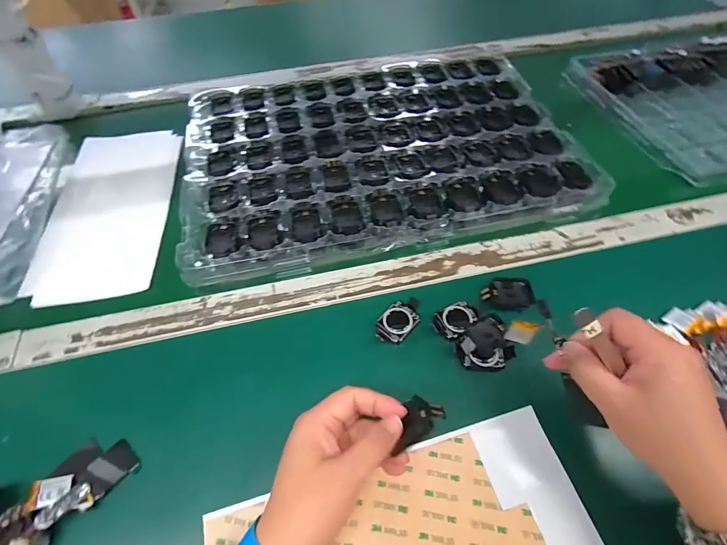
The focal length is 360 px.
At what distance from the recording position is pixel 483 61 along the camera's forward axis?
59.1 cm

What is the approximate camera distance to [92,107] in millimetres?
597

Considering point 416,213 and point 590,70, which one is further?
point 590,70

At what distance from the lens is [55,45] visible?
1.566 metres

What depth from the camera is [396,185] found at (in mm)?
439

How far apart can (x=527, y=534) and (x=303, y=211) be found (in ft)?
1.176

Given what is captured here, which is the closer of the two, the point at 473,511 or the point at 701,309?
the point at 473,511

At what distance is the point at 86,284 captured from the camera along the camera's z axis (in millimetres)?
438

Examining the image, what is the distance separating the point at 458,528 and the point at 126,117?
0.787 metres

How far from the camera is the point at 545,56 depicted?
665mm

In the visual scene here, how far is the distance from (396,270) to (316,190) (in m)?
0.136

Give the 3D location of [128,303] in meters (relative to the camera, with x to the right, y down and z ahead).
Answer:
(-0.264, 0.035, 0.409)

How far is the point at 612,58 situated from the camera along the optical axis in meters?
0.610

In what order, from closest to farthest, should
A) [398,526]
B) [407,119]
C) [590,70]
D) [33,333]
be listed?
[398,526]
[33,333]
[407,119]
[590,70]

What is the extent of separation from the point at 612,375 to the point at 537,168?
0.294 metres

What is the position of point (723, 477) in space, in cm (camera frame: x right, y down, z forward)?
(20.1, 11.4, 20.3)

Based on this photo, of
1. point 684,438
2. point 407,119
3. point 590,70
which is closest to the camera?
point 684,438

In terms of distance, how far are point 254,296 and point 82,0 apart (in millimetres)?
1479

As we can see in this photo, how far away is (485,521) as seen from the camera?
276 mm

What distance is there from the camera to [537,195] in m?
0.433

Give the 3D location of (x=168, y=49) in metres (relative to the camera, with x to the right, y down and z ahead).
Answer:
(-1.059, -1.214, 1.982)

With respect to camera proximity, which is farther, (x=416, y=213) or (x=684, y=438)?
(x=416, y=213)

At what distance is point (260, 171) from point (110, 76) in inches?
77.84
